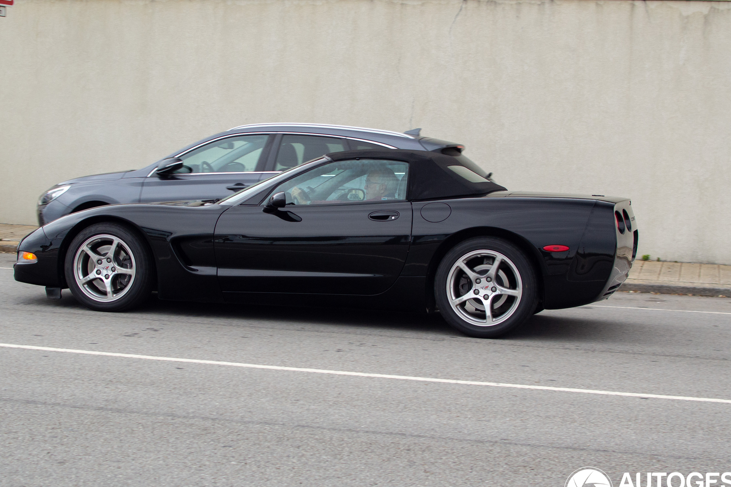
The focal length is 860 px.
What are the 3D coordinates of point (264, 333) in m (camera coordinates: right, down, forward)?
(-0.76, 0.67, 6.42)

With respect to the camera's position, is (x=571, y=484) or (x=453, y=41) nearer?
(x=571, y=484)

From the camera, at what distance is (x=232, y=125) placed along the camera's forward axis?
12.6 metres

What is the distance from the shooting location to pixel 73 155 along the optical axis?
43.1 ft

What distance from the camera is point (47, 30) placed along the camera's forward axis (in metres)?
13.2

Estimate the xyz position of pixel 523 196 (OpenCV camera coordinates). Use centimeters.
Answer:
(117, -35, 647)

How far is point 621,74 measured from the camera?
11.6 m

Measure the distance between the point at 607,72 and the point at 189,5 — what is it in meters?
6.08

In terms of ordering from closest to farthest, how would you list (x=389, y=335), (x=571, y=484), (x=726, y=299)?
(x=571, y=484)
(x=389, y=335)
(x=726, y=299)

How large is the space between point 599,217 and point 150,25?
881 cm

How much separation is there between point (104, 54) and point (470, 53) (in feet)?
18.3

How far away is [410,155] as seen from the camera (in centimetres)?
665

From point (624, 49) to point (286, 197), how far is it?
672 centimetres

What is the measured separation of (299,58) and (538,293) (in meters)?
7.16

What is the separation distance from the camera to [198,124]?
1277 cm

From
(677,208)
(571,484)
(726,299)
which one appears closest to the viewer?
(571,484)

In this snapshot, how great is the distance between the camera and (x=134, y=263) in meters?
6.77

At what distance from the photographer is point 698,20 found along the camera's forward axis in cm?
1134

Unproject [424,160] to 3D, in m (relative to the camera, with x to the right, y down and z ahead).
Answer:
(0.45, -0.63, 6.59)

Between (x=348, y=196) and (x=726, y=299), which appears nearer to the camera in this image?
(x=348, y=196)

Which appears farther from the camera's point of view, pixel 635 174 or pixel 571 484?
pixel 635 174

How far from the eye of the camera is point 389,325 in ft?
22.5

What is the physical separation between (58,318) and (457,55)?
7137 millimetres
